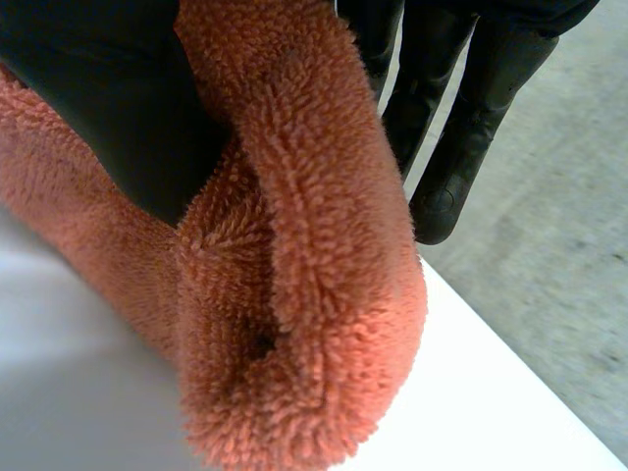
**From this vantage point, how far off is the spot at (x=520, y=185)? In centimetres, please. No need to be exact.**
approx. 52 cm

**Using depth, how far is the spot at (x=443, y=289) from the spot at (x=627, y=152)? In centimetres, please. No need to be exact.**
approx. 27 cm

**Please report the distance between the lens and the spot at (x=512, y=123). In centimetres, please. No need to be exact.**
approx. 53 cm

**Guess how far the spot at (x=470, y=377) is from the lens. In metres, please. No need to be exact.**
approx. 0.30 m

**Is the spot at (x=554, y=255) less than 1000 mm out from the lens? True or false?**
true

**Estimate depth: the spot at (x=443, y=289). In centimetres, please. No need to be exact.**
approx. 49 cm

